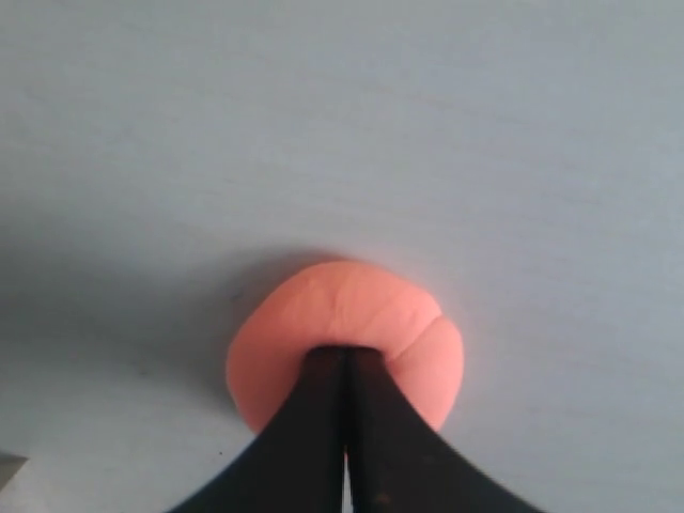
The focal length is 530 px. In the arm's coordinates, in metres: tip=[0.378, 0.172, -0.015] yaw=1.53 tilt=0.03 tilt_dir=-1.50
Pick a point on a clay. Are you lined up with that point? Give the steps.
Clay: pixel (353, 314)
Where the gripper would land: (347, 367)
Error right in the picture: about 0.000 m
Error up in the picture: about 0.019 m
Picture right, in the arm's axes = (cos(yaw), sin(yaw)) = (cos(1.53), sin(1.53)) = (0.041, 0.999)
Picture up, in the arm's axes = (-sin(yaw), cos(yaw)) = (-0.999, 0.041)
Move = error right * picture right + error up * picture up = 0.000 * (0.041, 0.999) + 0.019 * (-0.999, 0.041) = (-0.019, 0.001) m
New position = tip + move = (0.378, 0.172) + (-0.019, 0.001) = (0.359, 0.173) m
Distance to move = sqrt((-0.019)^2 + 0.001^2) = 0.019 m
Lined up (within 0.02 m)? 0.019 < 0.02, so yes
